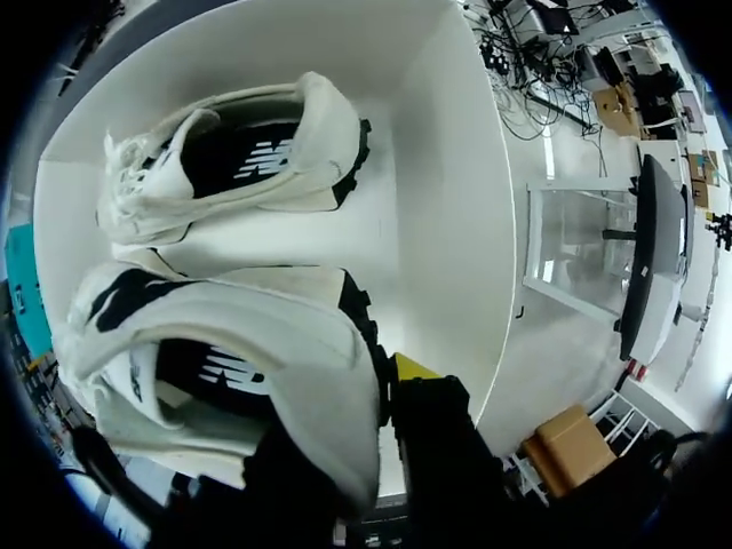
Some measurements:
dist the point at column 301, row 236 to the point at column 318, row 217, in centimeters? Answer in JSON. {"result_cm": 2}
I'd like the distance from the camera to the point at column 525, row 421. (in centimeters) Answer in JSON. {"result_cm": 151}
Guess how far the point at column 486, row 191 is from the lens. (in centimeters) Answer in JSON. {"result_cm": 9}
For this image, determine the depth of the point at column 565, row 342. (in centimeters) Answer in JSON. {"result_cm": 135}
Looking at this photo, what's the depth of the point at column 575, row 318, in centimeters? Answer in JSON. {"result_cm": 131}
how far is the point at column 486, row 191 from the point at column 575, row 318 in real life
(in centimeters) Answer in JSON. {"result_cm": 196}
